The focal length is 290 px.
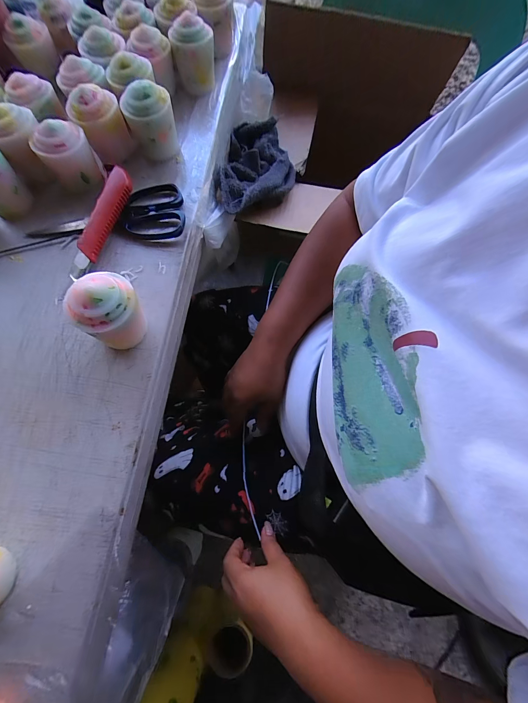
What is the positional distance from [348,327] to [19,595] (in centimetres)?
33.4

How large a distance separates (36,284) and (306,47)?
27.08 inches

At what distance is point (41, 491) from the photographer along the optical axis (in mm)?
257

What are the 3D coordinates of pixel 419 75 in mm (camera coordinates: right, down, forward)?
(293, -522, 550)

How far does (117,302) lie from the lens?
0.246m

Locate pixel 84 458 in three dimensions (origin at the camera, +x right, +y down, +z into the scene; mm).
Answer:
(-163, 97, 267)

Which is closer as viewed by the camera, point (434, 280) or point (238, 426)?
point (434, 280)

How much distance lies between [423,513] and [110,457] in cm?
25.2

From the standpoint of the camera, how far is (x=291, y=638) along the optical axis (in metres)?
0.256

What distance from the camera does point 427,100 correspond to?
0.580m

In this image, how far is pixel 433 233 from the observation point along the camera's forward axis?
0.194 m

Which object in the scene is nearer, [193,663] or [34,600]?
[34,600]

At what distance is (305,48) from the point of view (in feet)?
1.921

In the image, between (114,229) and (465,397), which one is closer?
(465,397)

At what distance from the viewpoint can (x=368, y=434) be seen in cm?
19.9

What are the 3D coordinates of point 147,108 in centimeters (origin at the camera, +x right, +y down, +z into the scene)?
(-12.9, -27.1, 32.3)

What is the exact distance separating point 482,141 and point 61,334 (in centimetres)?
38.9

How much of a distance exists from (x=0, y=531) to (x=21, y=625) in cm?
7.1

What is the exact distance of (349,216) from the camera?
333 millimetres

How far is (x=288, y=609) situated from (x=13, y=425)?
306mm

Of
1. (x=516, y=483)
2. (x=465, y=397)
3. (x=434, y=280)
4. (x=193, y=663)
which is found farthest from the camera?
(x=193, y=663)

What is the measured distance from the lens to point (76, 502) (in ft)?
0.838

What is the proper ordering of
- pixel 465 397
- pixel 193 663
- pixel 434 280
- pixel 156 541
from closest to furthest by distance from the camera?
pixel 465 397
pixel 434 280
pixel 193 663
pixel 156 541
